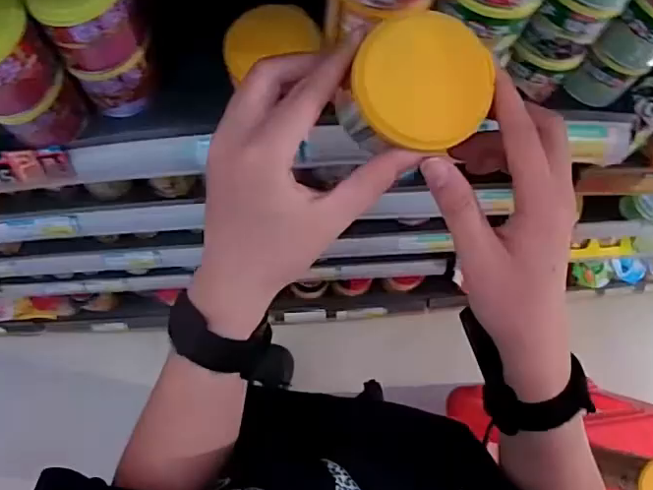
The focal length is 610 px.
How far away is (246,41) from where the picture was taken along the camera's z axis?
381 mm

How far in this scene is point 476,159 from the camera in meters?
0.324

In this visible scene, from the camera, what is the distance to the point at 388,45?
25.9 centimetres

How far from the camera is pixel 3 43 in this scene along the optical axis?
30.7 cm

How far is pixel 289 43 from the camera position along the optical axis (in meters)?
0.381

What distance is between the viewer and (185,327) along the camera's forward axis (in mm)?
310

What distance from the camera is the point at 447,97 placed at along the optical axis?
0.263 meters

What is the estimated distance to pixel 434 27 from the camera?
25.9cm

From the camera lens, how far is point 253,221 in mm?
277
